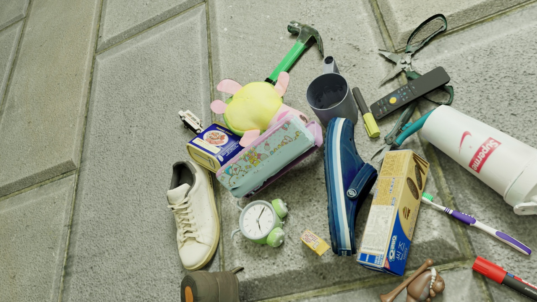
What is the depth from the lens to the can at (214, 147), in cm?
85.4
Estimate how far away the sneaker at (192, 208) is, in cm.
80.7
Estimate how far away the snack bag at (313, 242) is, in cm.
68.5
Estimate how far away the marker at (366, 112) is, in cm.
78.3
